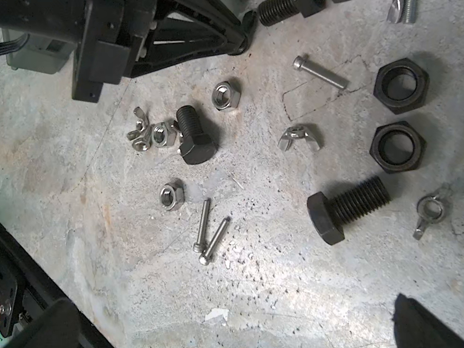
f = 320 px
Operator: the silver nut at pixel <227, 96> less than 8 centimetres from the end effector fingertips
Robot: no
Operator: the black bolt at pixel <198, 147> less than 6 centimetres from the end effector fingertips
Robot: no
